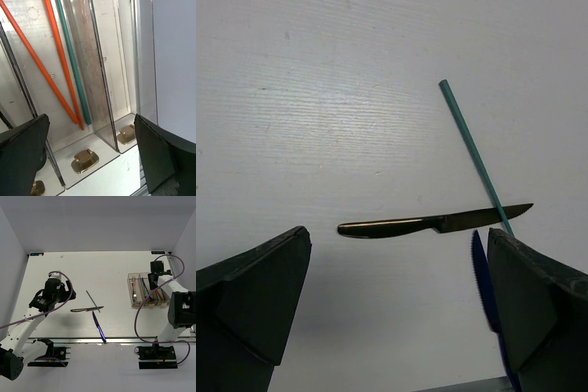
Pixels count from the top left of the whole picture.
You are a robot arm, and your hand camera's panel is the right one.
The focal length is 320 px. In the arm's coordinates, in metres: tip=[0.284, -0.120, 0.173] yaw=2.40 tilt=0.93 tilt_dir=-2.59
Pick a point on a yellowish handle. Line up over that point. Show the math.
Yellowish handle: pixel (431, 223)
Going straight down, the gripper lands at: (346, 215)
Gap right in the picture: about 0.085 m
Gap up in the picture: about -0.009 m
Picture right, in the arm's axes = (cos(yaw), sin(yaw)) = (cos(2.40), sin(2.40)) = (-0.737, 0.675)
Picture up, in the arm's axes = (-sin(yaw), cos(yaw)) = (-0.675, -0.737)
Move = gap right * picture right + gap up * picture up = 0.085 * (-0.737, 0.675) + (-0.009) * (-0.675, -0.737) = (-0.057, 0.064) m
Goal = tip + move = (0.284, -0.120) + (-0.057, 0.064) = (0.227, -0.056) m
Length of the move = sqrt((-0.057)^2 + 0.064^2) = 0.086 m
Already lined up (within 0.02 m)? 0.086 >= 0.02, so no
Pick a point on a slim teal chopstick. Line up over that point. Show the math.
Slim teal chopstick: pixel (472, 147)
Going straight down, the gripper lands at: (346, 215)
Gap right in the picture: about 0.129 m
Gap up in the picture: about 0.069 m
Picture right, in the arm's axes = (cos(yaw), sin(yaw)) = (cos(2.40), sin(2.40)) = (-0.737, 0.675)
Picture up, in the arm's axes = (-sin(yaw), cos(yaw)) = (-0.675, -0.737)
Move = gap right * picture right + gap up * picture up = 0.129 * (-0.737, 0.675) + 0.069 * (-0.675, -0.737) = (-0.142, 0.036) m
Goal = tip + move = (0.284, -0.120) + (-0.142, 0.036) = (0.142, -0.084) m
Length of the move = sqrt((-0.142)^2 + 0.036^2) = 0.146 m
Already lined up (within 0.02 m)? 0.146 >= 0.02, so no
